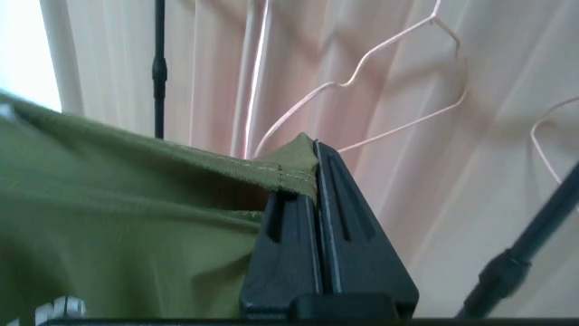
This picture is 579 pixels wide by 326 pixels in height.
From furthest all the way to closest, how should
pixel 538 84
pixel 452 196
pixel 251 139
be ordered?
pixel 251 139, pixel 452 196, pixel 538 84

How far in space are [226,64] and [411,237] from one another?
0.550 m

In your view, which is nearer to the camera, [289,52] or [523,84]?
[523,84]

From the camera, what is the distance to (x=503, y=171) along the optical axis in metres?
0.471

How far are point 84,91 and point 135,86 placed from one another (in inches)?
11.51

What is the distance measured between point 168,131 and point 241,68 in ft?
1.301

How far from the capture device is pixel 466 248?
1.831 feet

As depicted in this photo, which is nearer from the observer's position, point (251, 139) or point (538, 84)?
point (538, 84)

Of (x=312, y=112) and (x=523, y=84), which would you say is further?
(x=312, y=112)

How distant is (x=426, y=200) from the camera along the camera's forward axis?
560 mm

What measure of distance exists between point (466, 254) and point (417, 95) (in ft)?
1.058

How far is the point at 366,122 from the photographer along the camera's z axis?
0.565 metres

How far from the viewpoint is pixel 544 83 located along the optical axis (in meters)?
0.401

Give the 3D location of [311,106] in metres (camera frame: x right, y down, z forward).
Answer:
(0.053, -0.119, 0.618)

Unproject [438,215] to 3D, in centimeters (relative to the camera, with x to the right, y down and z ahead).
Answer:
(29.1, 10.1, 55.9)

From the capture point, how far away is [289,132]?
677 millimetres

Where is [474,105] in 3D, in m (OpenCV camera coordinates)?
(0.295, -0.091, 0.457)

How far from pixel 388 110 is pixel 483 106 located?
5.79 inches

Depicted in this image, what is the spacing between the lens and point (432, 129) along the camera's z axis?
1.665 ft

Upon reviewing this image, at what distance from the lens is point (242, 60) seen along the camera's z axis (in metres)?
0.666

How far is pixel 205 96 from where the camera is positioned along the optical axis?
70.4 cm

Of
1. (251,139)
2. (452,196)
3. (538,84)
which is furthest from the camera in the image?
(251,139)

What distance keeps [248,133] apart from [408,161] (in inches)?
14.73
